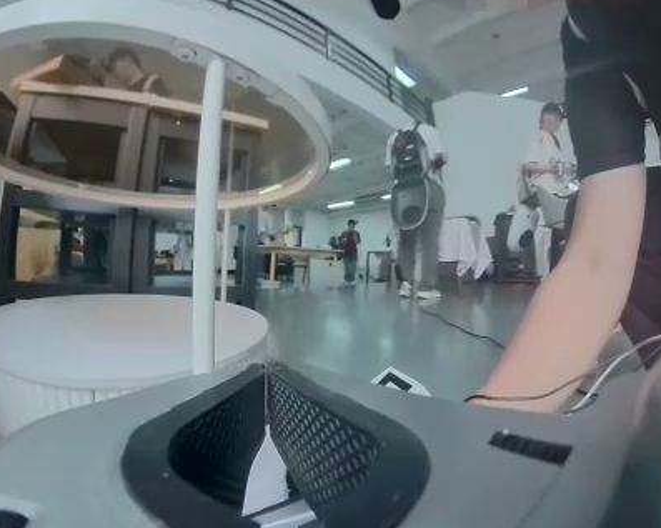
Which is farther away in this picture, the leg at (208, 230) or the spot at pixel (335, 72)?
=> Of the pair the leg at (208, 230) and the spot at pixel (335, 72), the one farther out is the spot at pixel (335, 72).
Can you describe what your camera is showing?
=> It shows a low view of a large indoor hall with people, tables and a round glass-topped piece of furniture, with someone's arm reaching in close on the right.
How far off is the spot at pixel (392, 82) from whoever took this picture in meters?
=> The image puts the spot at pixel (392, 82) at a depth of 4.11 m.
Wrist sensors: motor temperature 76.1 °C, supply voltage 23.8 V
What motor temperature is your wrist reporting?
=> My wrist motor temperature is 76.1 °C.
Can you see whether the spot at pixel (333, 109) or the spot at pixel (450, 107) is farther from the camera?
=> Comparing the spot at pixel (333, 109) with the spot at pixel (450, 107), the object at greater depth is the spot at pixel (450, 107).
Please verify whether the lens is less than 0.59 m from the spot at pixel (242, 322). (yes/no)
=> Yes
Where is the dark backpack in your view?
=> It is on the back of a standing person.
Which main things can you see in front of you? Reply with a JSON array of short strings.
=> ["people", "glass-topped round table", "white round base", "dark-framed cabinet", "wooden table", "white tablecloth", "backpack", "cable", "bare forearm", "ceiling lights", "railing"]
